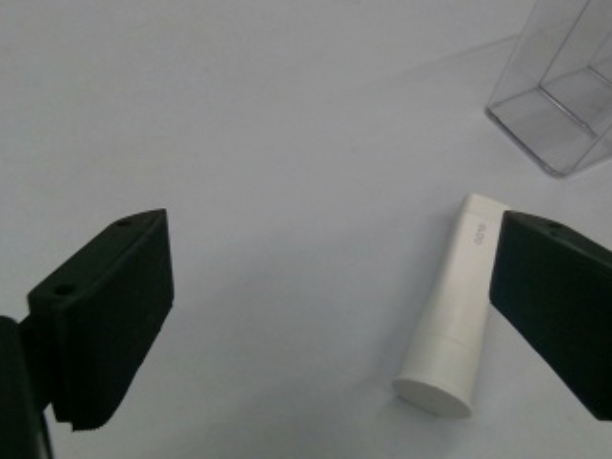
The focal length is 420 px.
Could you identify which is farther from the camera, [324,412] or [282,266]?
[282,266]

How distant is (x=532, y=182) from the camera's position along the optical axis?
21.0 cm

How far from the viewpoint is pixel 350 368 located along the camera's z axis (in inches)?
6.35

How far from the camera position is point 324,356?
0.164 m

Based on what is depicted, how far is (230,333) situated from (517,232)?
0.116 m

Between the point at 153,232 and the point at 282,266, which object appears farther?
the point at 282,266

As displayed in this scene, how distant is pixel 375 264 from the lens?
18.5 centimetres

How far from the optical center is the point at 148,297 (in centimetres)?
8.8

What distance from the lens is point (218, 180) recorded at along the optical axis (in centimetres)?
20.9

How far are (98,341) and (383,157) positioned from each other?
6.93 inches

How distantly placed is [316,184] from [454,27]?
164 mm

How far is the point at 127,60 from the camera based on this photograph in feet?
0.844

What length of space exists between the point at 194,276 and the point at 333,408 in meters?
0.080

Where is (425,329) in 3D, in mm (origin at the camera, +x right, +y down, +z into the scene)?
(43, 36, 149)

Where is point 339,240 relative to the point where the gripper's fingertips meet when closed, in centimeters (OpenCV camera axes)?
(0.6, -0.3, 7.8)

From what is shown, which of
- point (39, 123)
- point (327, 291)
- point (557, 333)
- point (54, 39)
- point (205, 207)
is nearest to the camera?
point (557, 333)

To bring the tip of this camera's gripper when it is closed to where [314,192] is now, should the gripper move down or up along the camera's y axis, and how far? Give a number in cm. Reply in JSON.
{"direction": "up", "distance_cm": 2.6}

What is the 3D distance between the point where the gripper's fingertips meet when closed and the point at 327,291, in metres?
0.068

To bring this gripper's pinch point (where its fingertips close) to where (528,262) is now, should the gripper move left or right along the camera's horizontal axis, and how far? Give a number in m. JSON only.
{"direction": "right", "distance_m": 0.039}

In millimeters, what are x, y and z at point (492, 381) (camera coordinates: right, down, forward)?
(72, 59, 159)

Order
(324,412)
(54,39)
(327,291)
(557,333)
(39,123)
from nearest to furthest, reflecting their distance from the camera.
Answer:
1. (557,333)
2. (324,412)
3. (327,291)
4. (39,123)
5. (54,39)

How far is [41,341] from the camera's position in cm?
6.6

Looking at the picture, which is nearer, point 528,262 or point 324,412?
point 528,262

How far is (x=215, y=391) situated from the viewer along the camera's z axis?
156 mm

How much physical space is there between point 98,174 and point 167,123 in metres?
0.047

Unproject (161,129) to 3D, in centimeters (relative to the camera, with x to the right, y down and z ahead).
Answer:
(-7.9, -5.5, 22.7)

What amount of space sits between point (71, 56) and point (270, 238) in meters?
0.185
